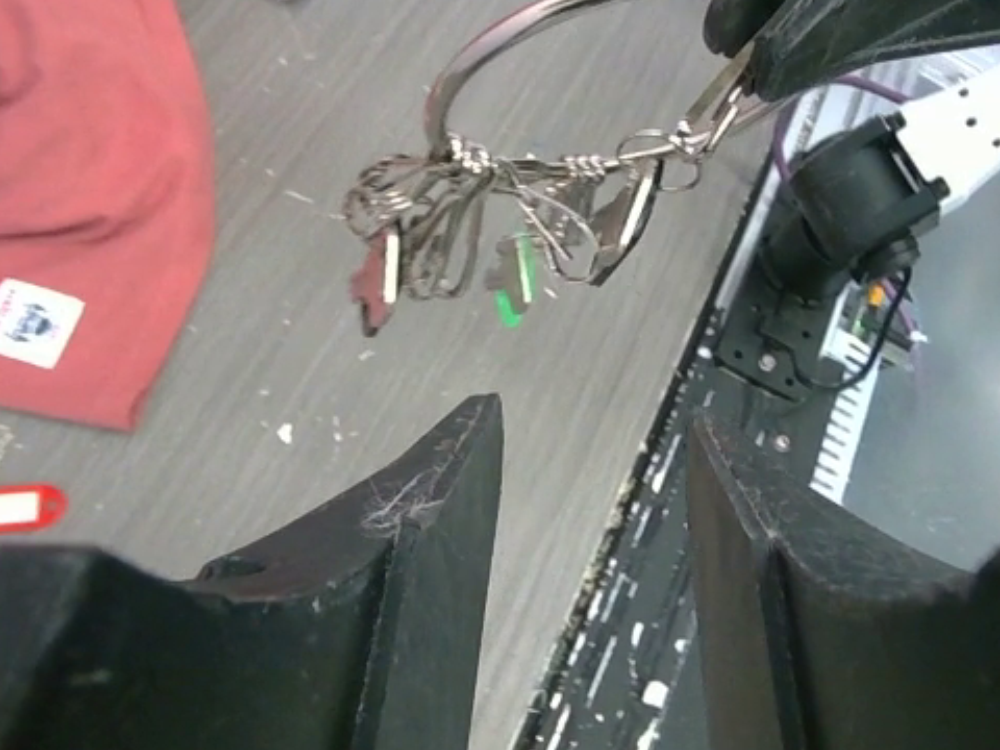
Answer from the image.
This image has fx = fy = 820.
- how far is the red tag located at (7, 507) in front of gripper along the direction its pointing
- 10.3cm
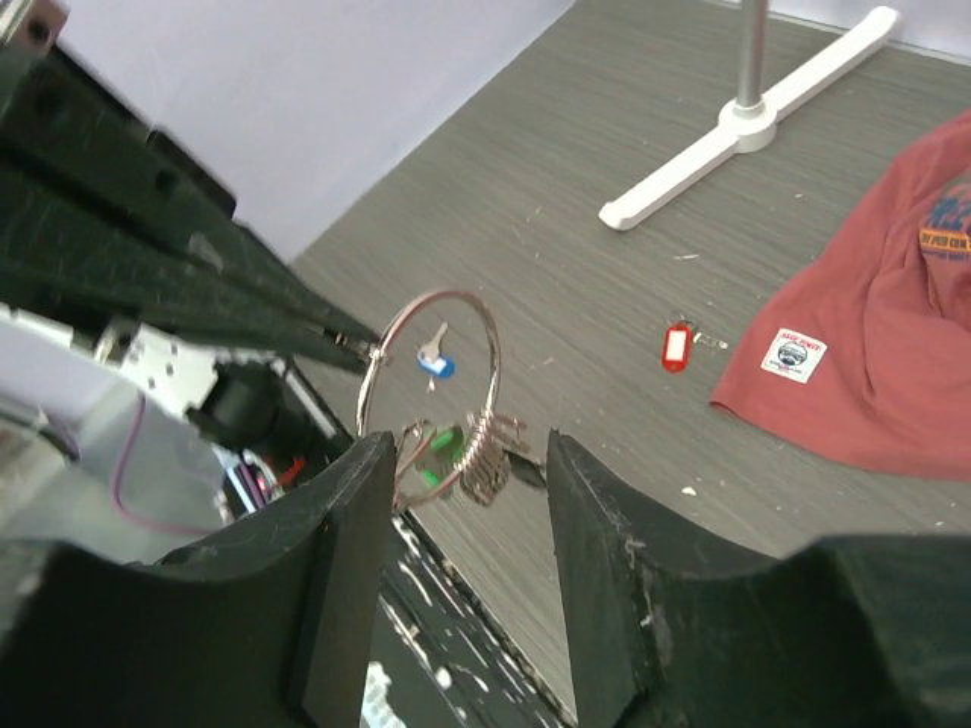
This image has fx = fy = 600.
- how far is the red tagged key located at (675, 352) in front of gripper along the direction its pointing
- 28.2cm
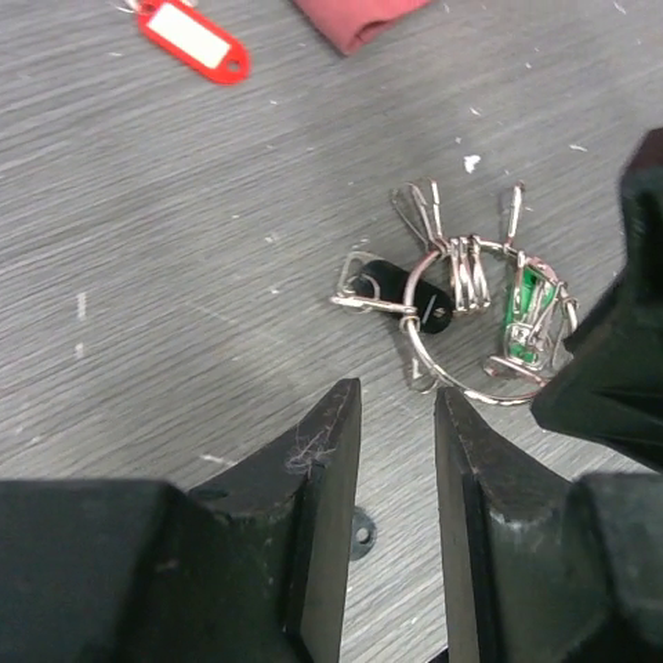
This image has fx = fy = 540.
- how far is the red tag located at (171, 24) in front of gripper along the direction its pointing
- 16.3cm
